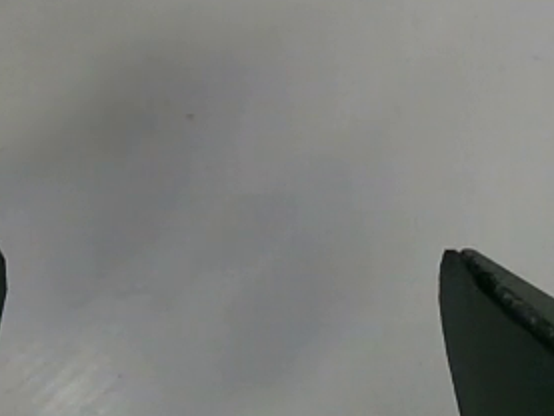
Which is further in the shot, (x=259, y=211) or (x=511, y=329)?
(x=259, y=211)

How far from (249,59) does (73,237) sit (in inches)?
4.17

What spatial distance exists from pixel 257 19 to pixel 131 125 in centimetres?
7.3

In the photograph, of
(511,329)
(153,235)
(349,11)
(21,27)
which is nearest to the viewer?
(511,329)

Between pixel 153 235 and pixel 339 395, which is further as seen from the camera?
pixel 339 395

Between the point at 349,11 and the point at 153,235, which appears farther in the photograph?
the point at 349,11

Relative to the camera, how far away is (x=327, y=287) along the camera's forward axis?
1.169 feet

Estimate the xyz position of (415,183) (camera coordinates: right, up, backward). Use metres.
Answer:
(0.065, 0.012, -0.372)

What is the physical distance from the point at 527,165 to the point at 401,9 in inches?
4.08

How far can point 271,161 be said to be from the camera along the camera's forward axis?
0.34 metres

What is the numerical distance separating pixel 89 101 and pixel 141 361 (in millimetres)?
109

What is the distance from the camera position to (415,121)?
370mm

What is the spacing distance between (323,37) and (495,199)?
120 mm

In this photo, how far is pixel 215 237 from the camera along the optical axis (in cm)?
33.5

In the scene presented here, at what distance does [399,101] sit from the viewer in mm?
366

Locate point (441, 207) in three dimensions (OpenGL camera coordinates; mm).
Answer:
(78, 1, -378)

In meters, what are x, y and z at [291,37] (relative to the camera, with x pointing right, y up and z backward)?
(0.006, 0.076, -0.344)

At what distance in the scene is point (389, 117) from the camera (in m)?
0.36

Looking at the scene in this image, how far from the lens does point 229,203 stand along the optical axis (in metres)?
0.34

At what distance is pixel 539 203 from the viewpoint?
15.77 inches

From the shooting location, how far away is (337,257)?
35.7 cm

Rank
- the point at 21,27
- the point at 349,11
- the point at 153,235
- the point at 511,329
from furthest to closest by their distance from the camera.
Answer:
the point at 349,11 > the point at 153,235 > the point at 21,27 > the point at 511,329

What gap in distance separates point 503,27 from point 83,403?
263mm
